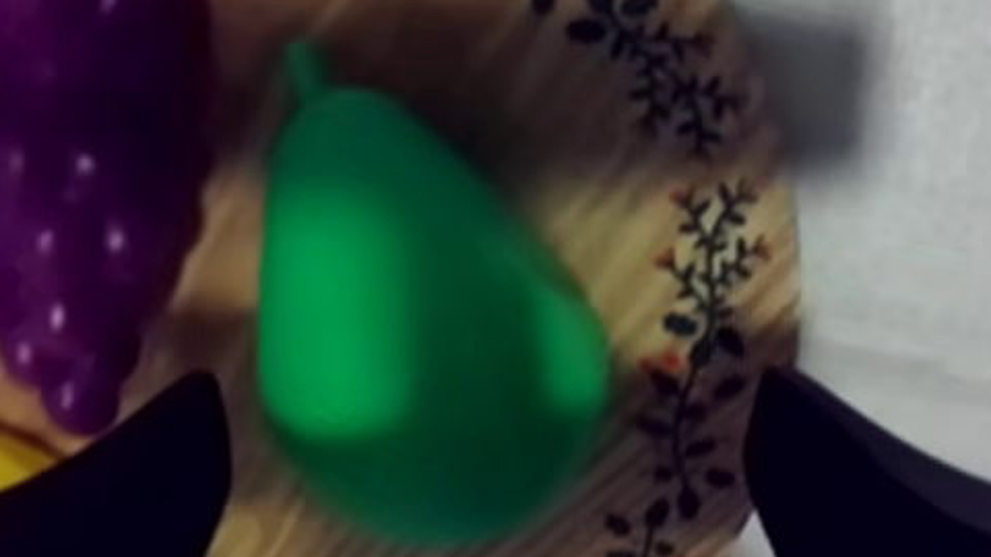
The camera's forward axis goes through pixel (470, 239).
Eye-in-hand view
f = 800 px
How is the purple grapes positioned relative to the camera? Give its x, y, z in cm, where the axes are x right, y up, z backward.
-7.4, 1.5, -12.8
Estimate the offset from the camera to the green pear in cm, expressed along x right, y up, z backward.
-0.8, -1.6, -12.2
